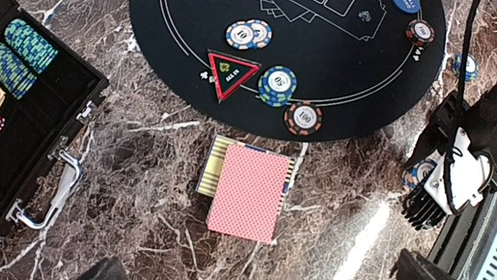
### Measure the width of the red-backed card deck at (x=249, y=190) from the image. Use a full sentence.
To grasp the red-backed card deck at (x=249, y=190), the gripper must open about 6.2 centimetres.

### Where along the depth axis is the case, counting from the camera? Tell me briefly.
The camera is separated from the case by 34.6 centimetres.

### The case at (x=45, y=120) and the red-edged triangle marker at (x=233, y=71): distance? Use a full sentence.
The distance separating the case at (x=45, y=120) and the red-edged triangle marker at (x=233, y=71) is roughly 23.9 centimetres.

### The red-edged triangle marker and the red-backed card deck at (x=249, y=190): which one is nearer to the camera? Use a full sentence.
Looking at the red-edged triangle marker and the red-backed card deck at (x=249, y=190), what sits nearer the lens is the red-backed card deck.

